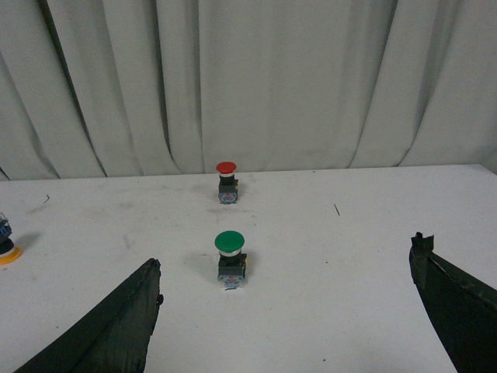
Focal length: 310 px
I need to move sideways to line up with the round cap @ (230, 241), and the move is 3.3 centimeters left.
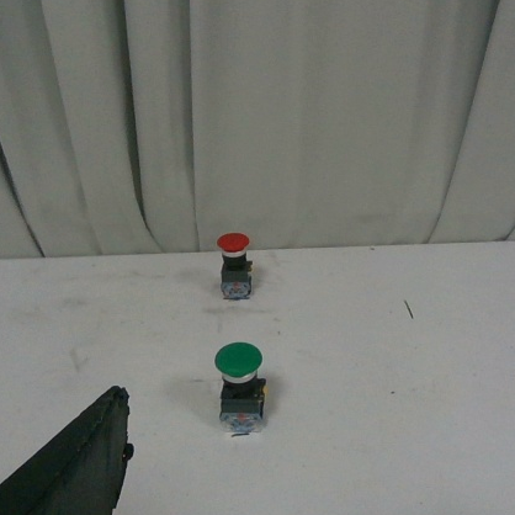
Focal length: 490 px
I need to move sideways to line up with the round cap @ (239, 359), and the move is 3.3 centimeters left.
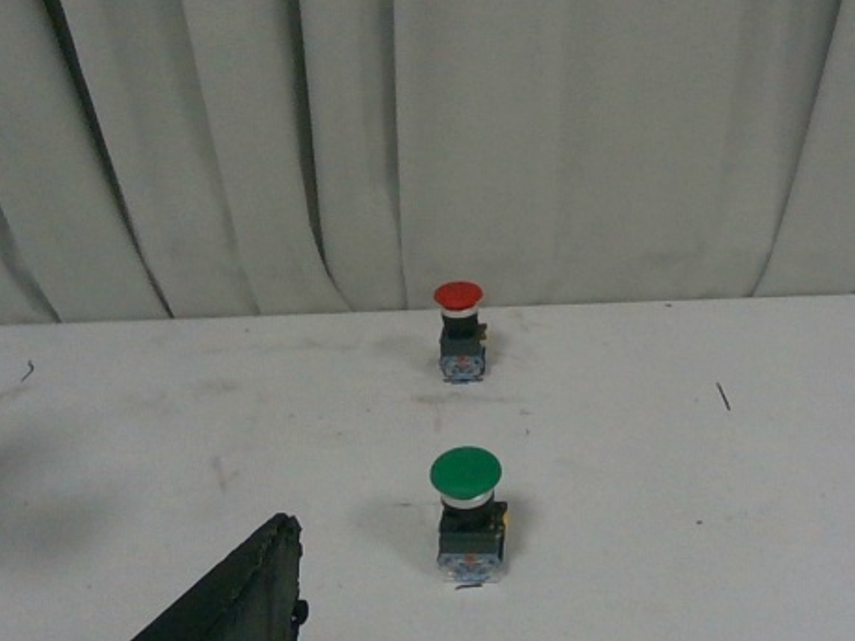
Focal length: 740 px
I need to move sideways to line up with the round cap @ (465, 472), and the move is 3.5 centimeters left.
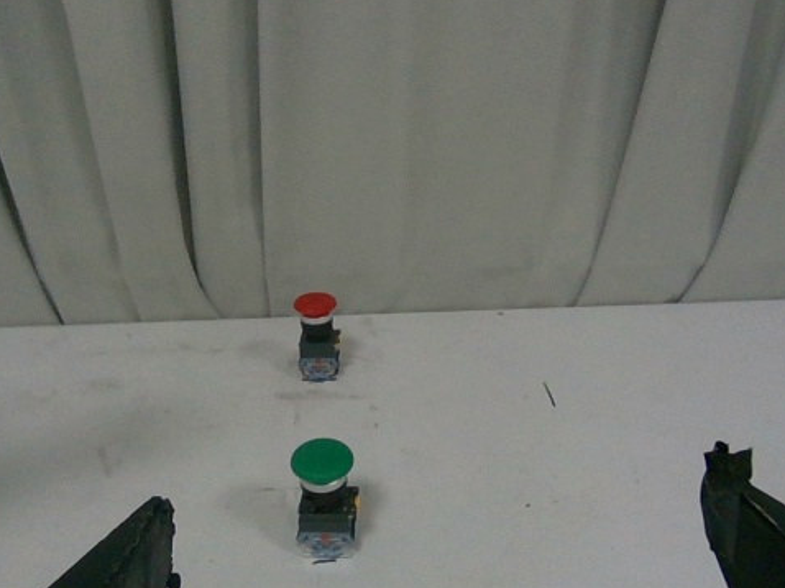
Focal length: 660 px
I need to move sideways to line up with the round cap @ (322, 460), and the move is 3.3 centimeters left.
